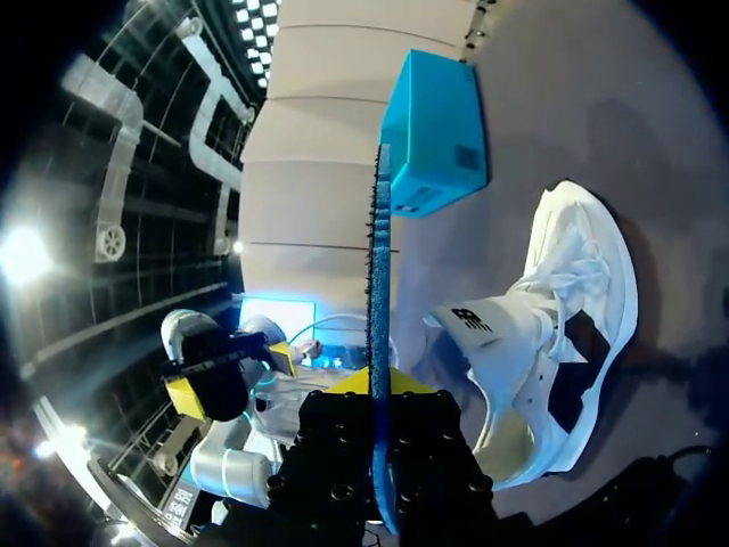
Which has the larger depth value, pixel 512,108 or pixel 248,309?
Options: pixel 512,108 | pixel 248,309
pixel 248,309

Which has the larger depth value, pixel 551,256 or pixel 464,160?
Options: pixel 464,160 | pixel 551,256
pixel 464,160

Which has the larger depth value, pixel 335,92 or pixel 211,247?
Options: pixel 335,92 | pixel 211,247
pixel 211,247

What is the true 3D distance from pixel 464,160 to pixel 551,256?
Options: 0.27 m | 0.18 m
0.27 m

